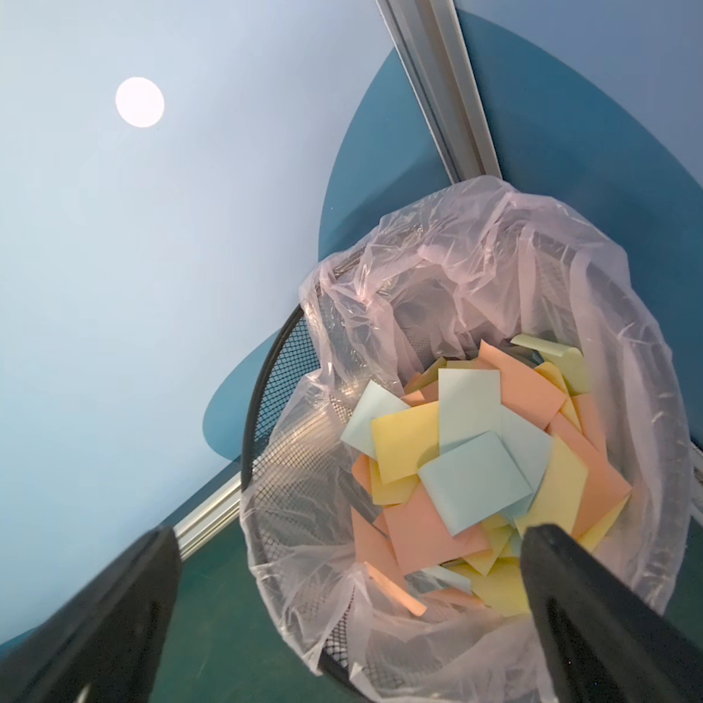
How should the TCP move, along its own three axes, to reach the pale plastic bag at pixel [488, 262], in centimeters?
Answer: 8.5 centimetres to the right, 2.2 centimetres up and 16.5 centimetres forward from the fingertips.
The salmon-pink sticky note at pixel [605, 489] - right of the hand or not?
Answer: Yep
Robot, how far forward along the gripper's pointing direction is the salmon-pink sticky note at pixel [605, 489] from your fingertips, in centimeters?
Answer: 12.3 centimetres from the fingertips.
Relative to the TCP, is the pink sticky note at pixel [425, 545] off to the right?
Answer: Yep
Moving forward 30 centimetres along where it's aimed, does the hand stay short of the pink sticky note at pixel [425, 545]?
Answer: Nope
